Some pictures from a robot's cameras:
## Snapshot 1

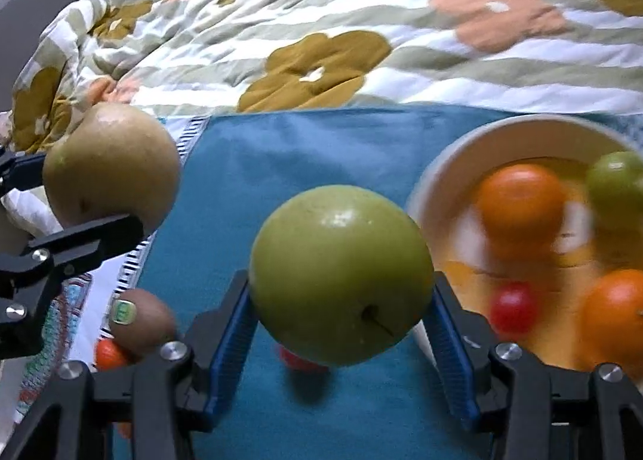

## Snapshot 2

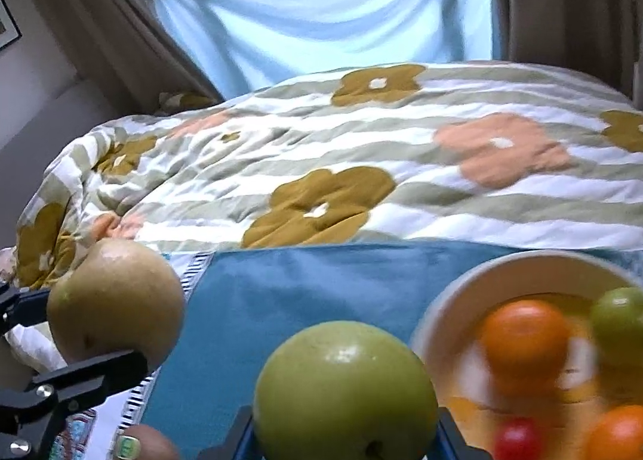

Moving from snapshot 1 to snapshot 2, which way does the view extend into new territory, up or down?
up
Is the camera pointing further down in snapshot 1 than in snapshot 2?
yes
